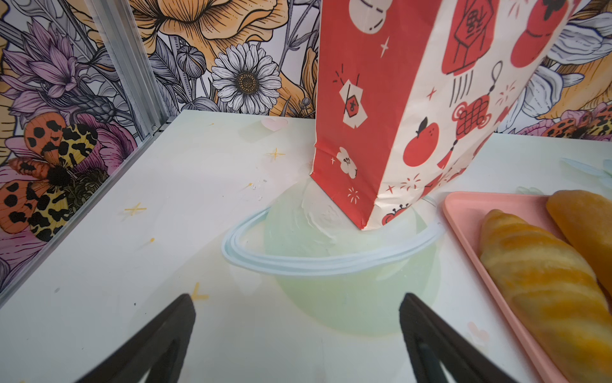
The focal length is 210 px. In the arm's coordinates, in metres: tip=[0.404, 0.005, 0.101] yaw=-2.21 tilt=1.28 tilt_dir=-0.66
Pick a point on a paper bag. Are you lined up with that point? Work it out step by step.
Paper bag: pixel (426, 68)
Where the gripper would land if it went straight down: (292, 355)
Offset right in the image ≈ 0.075 m
Offset up in the image ≈ 0.110 m
Image right, in the arm's axes = (cos(yaw), sin(yaw)) = (cos(-2.21), sin(-2.21)) = (-0.597, -0.803)
Image up, in the arm's axes = (-sin(yaw), cos(yaw)) = (0.803, -0.597)
Move = offset right × image right + offset up × image up = 0.075 × (-0.597, -0.803) + 0.110 × (0.803, -0.597) = (0.044, -0.126) m
Goal = tip + move = (0.404, 0.005) + (0.044, -0.126) = (0.448, -0.121) m
Distance to move = √(0.044² + (-0.126)²) = 0.133 m
Lined up (within 0.02 m)? 0.133 ≥ 0.02, so no
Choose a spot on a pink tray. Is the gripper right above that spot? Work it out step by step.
Pink tray: pixel (466, 206)
Where the gripper would land if it went straight down: (292, 355)
Offset right in the image ≈ 0.222 m
Offset up in the image ≈ 0.149 m
Image right, in the arm's axes = (cos(yaw), sin(yaw)) = (cos(-2.21), sin(-2.21)) = (-0.597, -0.803)
Image up, in the arm's axes = (-sin(yaw), cos(yaw)) = (0.803, -0.597)
Move = offset right × image right + offset up × image up = 0.222 × (-0.597, -0.803) + 0.149 × (0.803, -0.597) = (-0.013, -0.267) m
Goal = tip + move = (0.404, 0.005) + (-0.013, -0.267) = (0.391, -0.262) m
Distance to move = √((-0.013)² + (-0.267)²) = 0.267 m
Lined up (within 0.02 m)? 0.267 ≥ 0.02, so no
